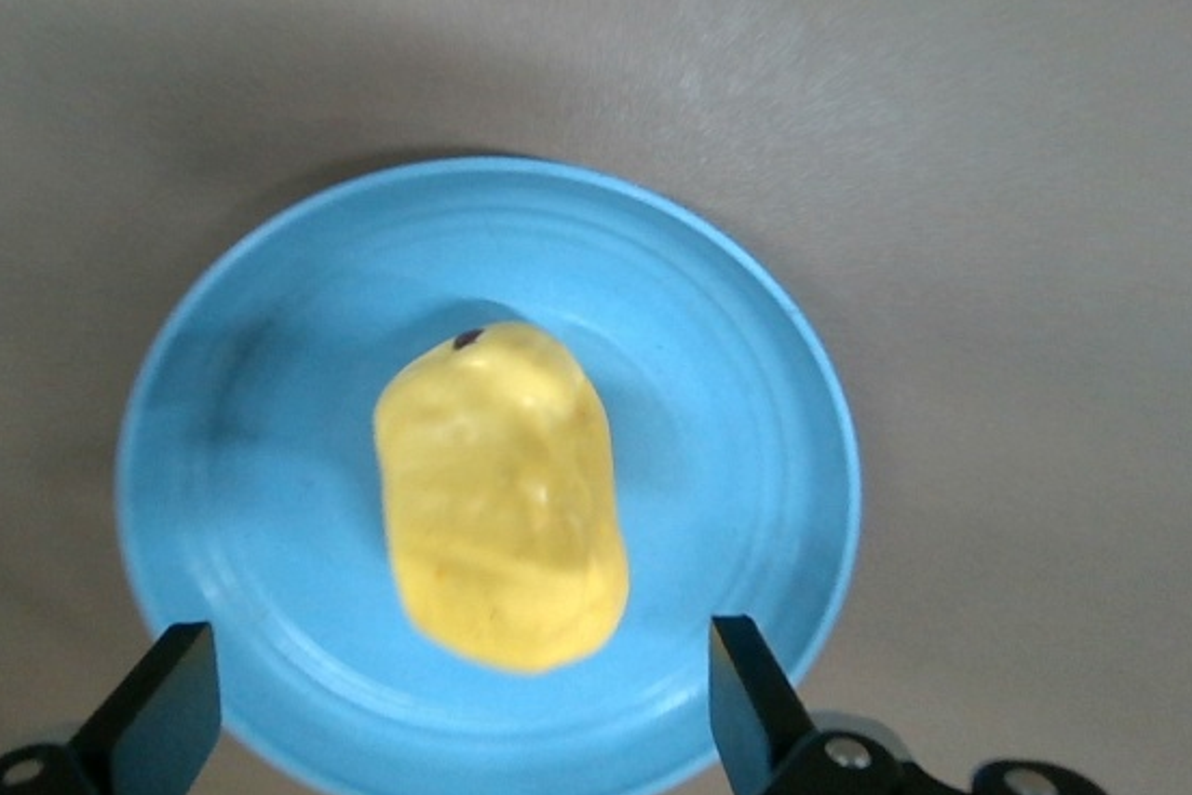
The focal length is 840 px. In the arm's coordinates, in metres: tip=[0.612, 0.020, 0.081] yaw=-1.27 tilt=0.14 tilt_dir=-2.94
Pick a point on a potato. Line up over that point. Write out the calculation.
Potato: pixel (502, 493)
Where the gripper would land: (473, 554)
Gap right in the image ≈ 0.007 m
Gap up in the image ≈ 0.015 m
Image right, in the arm's axes = (cos(yaw), sin(yaw)) = (cos(-1.27), sin(-1.27)) = (0.296, -0.955)
Image up, in the arm's axes = (-sin(yaw), cos(yaw)) = (0.955, 0.296)
Move = gap right · image right + gap up · image up = 0.007 · (0.296, -0.955) + 0.015 · (0.955, 0.296) = (0.016, -0.002) m
New position = tip + move = (0.612, 0.020) + (0.016, -0.002) = (0.628, 0.018) m
Distance to move = √(0.016² + (-0.002)²) = 0.016 m
Lined up to begin with (within 0.02 m)? 0.016 < 0.02, so yes
